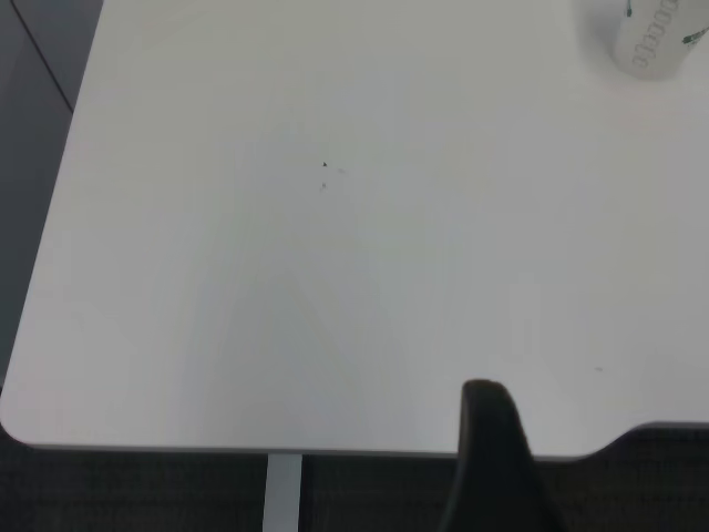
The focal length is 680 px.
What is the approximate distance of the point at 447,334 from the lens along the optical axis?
1.610ft

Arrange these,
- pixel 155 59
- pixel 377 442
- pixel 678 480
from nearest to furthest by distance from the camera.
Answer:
1. pixel 377 442
2. pixel 155 59
3. pixel 678 480

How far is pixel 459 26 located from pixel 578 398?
0.351 m

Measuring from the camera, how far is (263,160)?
1.827 feet

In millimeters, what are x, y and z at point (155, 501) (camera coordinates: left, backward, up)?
(394, -1308, -436)

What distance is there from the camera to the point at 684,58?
1.877 ft

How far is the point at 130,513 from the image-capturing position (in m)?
1.299

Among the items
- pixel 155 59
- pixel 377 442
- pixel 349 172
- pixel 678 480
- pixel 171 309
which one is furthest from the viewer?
pixel 678 480

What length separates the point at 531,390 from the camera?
47.3 centimetres

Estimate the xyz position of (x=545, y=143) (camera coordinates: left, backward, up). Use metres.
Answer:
(-0.152, -0.564, 0.108)

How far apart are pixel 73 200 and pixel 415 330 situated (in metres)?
0.288

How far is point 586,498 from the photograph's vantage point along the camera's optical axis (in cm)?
129.9

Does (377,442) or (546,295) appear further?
(546,295)

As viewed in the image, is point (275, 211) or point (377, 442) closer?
point (377, 442)

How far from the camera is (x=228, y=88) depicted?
1.933 ft

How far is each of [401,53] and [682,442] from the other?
3.549 ft

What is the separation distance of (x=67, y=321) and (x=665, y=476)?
1196 mm

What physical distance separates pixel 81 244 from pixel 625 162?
17.11 inches

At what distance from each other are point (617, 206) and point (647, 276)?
0.204 feet

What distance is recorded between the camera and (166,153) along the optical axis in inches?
22.00

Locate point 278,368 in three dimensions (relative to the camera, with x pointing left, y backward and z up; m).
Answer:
(0.059, -0.479, -0.067)

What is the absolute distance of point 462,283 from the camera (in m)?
0.509
